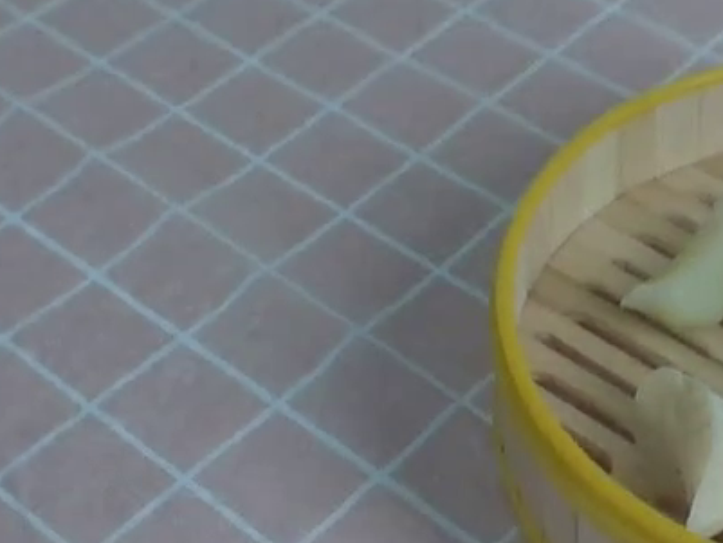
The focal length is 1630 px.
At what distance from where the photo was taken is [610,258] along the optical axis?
0.53 metres

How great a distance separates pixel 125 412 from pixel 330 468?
3.02 inches

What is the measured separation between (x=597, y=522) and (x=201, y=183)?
265 millimetres

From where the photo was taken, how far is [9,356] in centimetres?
59.2

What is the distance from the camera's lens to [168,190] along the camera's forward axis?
2.107 ft

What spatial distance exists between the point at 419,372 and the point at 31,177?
0.623 feet

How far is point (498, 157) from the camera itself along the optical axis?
632 millimetres

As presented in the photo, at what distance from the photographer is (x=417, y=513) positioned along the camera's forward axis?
52.1 cm

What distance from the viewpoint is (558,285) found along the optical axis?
0.52 metres

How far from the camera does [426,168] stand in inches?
24.95

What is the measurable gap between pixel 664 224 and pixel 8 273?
9.66 inches

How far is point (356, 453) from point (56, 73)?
249 mm

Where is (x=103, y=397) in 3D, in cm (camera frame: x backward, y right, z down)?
(-57.2, -8.7, 4.3)

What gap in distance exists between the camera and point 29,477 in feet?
1.82

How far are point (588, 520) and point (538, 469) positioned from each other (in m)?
0.03

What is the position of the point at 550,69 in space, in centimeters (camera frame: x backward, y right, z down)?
(-66.6, 7.7, -8.3)

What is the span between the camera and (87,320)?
0.60 meters

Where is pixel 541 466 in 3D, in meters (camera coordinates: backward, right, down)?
(-0.450, 0.050, 0.054)
